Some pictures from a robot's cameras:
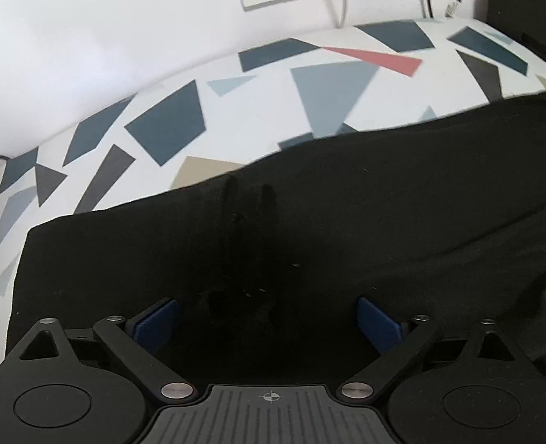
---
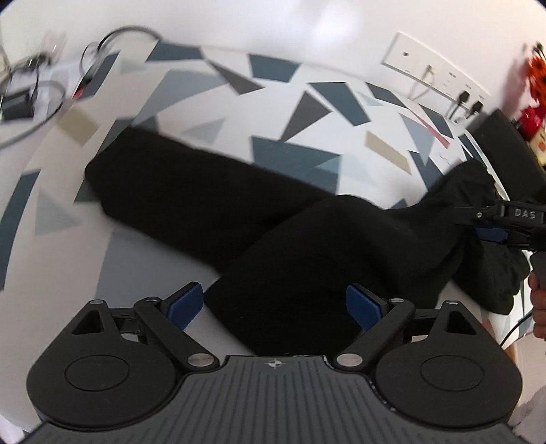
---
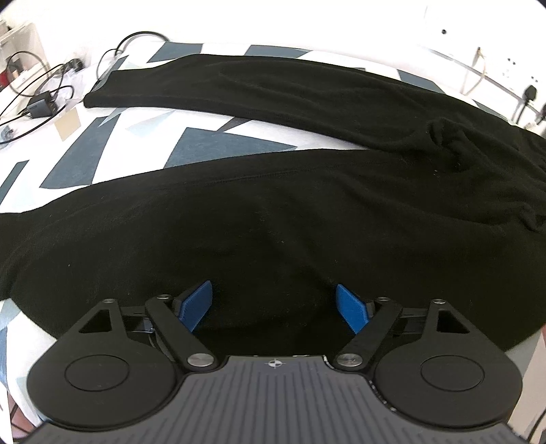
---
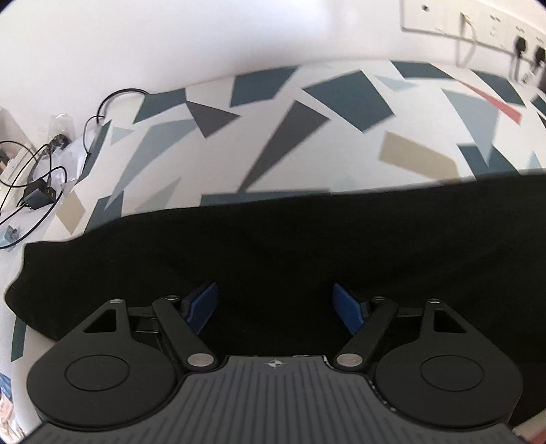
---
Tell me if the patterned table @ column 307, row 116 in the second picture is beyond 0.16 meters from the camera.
Yes.
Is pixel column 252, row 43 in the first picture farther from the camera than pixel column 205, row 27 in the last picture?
Yes.
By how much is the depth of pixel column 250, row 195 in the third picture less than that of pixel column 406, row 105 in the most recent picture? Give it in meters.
0.068 meters.
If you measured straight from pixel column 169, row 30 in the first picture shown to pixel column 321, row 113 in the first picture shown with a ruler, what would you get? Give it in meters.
0.258 meters.
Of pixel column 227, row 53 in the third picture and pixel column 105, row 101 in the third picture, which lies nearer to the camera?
Pixel column 105, row 101 in the third picture.
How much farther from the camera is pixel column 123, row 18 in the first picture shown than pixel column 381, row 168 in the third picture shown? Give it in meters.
0.097 meters.
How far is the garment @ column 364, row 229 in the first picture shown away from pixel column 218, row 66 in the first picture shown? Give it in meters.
0.321 meters.
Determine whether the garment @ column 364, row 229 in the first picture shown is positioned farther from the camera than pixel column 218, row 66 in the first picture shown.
No.
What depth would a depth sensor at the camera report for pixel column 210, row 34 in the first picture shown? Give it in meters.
0.363 meters.
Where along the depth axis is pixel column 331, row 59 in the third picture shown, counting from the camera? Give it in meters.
0.343 meters.
